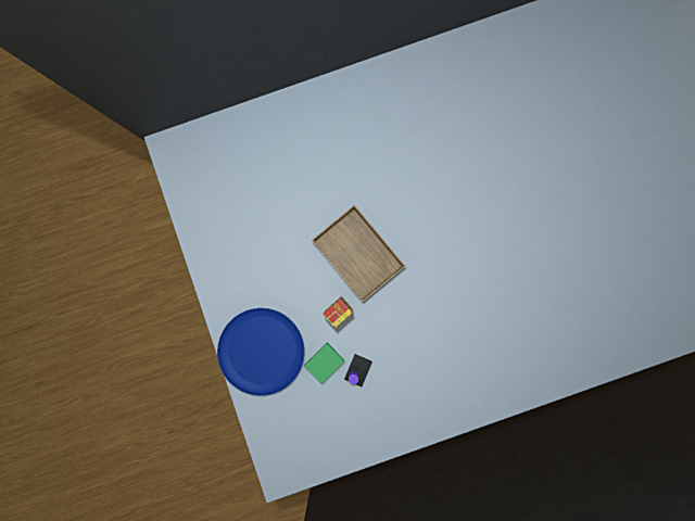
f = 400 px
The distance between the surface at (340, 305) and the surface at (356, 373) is 9 inches.
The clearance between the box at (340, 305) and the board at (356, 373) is 4 inches.
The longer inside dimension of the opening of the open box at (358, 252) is 8 inches.
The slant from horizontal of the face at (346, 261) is 0°.
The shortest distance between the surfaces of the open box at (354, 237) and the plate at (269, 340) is 7 inches.
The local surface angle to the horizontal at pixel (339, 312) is 0°.
